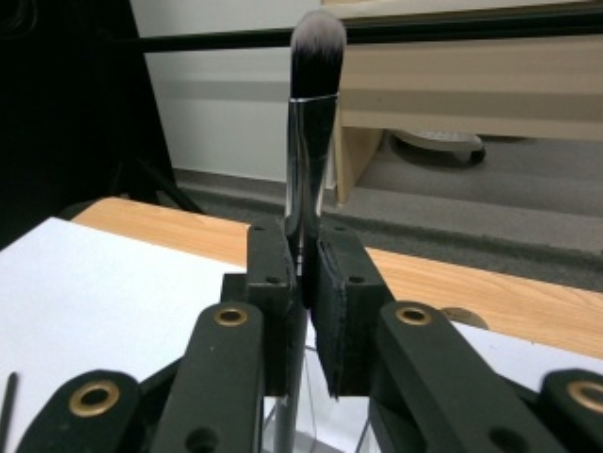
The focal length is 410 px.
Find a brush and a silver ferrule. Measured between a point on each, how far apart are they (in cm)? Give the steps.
Brush: pixel (319, 33), depth ≈ 7.5 cm
Silver ferrule: pixel (309, 127), depth ≈ 8.2 cm
Offset in the image plane ≈ 1.6 cm
Depth offset = 8.2 - 7.5 = 0.7 cm
Straight-line distance = sqrt(offset in the image plane^2 + depth offset^2) = sqrt(1.6^2 + 0.7^2) = 1.7 cm
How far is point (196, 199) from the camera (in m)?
1.835
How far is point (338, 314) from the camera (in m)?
0.078
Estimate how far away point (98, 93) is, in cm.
142.1
